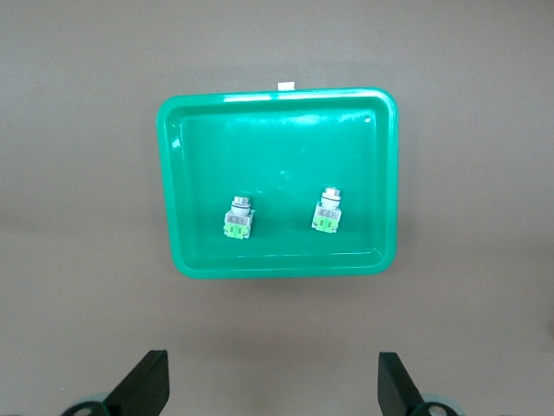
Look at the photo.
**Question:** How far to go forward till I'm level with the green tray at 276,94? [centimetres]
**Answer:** Roughly 33.6 centimetres

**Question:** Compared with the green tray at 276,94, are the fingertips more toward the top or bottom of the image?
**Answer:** Bottom

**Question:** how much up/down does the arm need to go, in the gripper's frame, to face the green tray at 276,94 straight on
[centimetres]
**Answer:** Up by 21.0 centimetres

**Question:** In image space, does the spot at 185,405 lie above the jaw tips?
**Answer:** No

